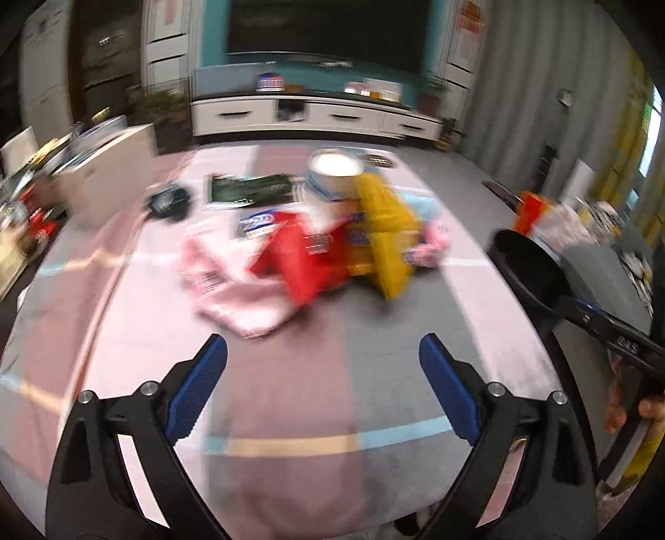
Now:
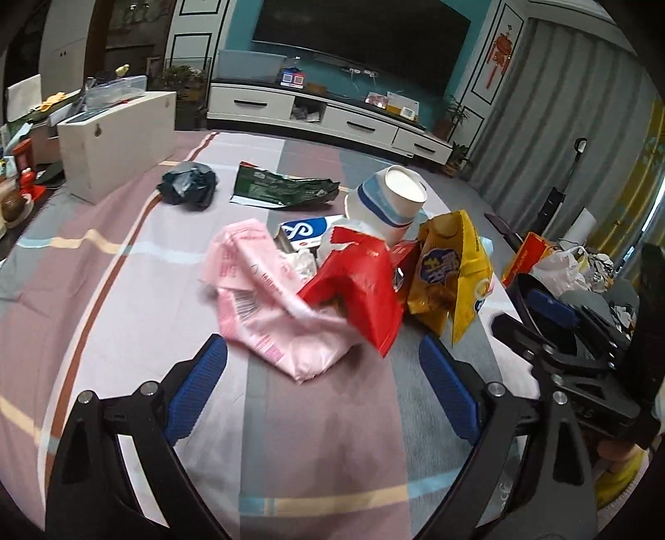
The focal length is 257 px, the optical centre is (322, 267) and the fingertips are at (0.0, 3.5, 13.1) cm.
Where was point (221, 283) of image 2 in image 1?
[189, 271]
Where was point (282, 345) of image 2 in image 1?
[239, 311]
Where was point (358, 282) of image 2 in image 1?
[286, 252]
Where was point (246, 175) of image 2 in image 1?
[214, 185]
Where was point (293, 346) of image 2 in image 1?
[248, 311]
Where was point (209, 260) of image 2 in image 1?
[180, 254]
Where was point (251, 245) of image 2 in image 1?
[207, 237]
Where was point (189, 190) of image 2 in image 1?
[165, 207]
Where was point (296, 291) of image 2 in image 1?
[242, 266]
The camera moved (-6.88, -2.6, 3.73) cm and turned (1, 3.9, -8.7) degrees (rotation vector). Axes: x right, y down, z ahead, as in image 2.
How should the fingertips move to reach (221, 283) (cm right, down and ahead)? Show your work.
In image 1: (189, 271)
Lens distortion: too large to triangulate
Depth by eye ≈ 18.7 cm
Right of the camera ≈ -7.8 cm
Down from the camera ≈ 1.3 cm
From the fingertips = (right, down, depth) − fingertips = (-7.8, 1.3, 18.7) − (0.0, 3.5, 13.1) = (-7.8, -2.2, 5.6) cm
Between the fingers? no
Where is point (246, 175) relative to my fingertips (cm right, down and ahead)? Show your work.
In image 1: (214, 185)
Lens distortion: too large to triangulate
Depth by eye ≈ 30.4 cm
Right of the camera ≈ -9.7 cm
Down from the camera ≈ -11.7 cm
From the fingertips = (right, down, depth) − fingertips = (-9.7, -11.7, 30.4) − (0.0, 3.5, 13.1) = (-9.7, -15.2, 17.3) cm
Between the fingers? no
